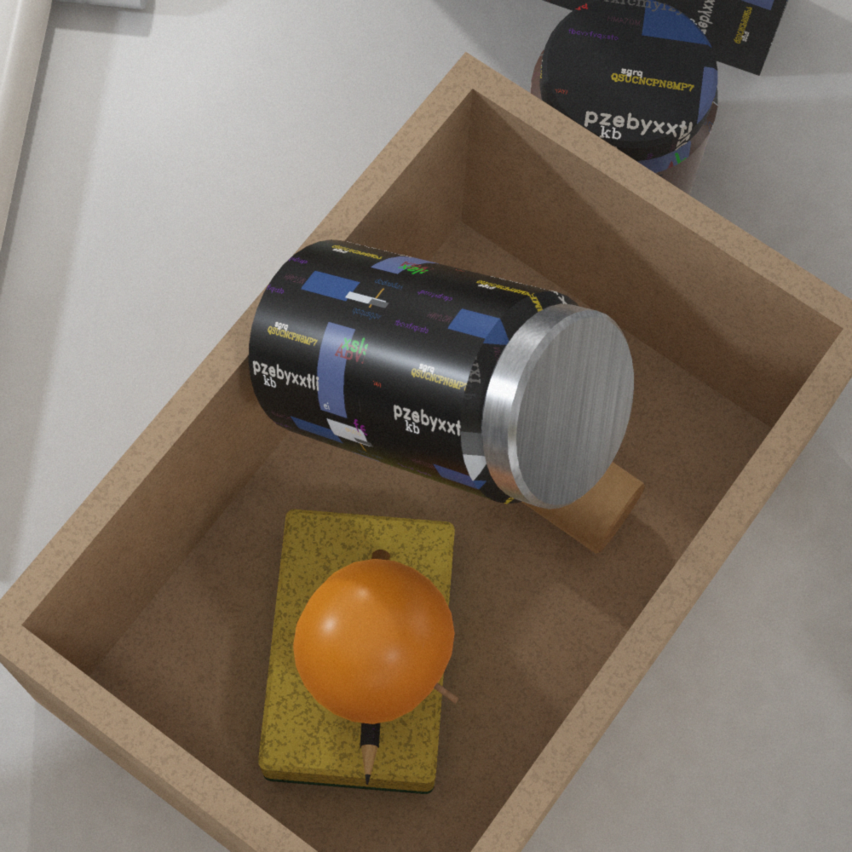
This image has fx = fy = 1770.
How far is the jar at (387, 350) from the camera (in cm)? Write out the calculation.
Real span: about 14.3 cm
Edge pixels: (257, 307), (626, 430)
Span in pixels = sqrt((626 - 257)^2 + (430 - 307)^2) = 389 px
Distance = focal length * real span / span in pixels = 1770 * 14.3 / 389 = 65.1 cm
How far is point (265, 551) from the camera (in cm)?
76.5
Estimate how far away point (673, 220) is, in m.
0.70
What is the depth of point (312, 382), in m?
0.64
